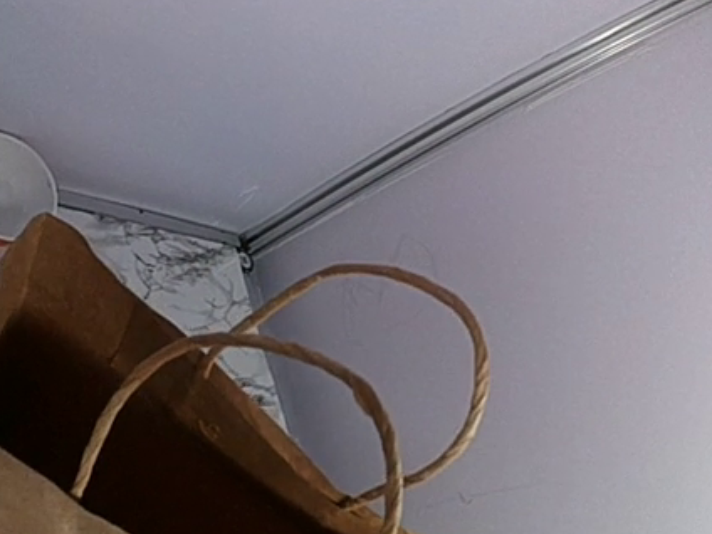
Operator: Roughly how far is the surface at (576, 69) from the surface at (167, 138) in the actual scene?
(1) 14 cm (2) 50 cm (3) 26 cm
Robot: 2
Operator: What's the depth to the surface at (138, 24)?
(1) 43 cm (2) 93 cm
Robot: 1
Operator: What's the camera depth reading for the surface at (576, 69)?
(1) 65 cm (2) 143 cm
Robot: 1
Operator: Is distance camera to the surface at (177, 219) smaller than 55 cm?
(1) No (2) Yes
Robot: 1
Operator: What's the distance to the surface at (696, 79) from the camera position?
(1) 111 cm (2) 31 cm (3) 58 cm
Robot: 3
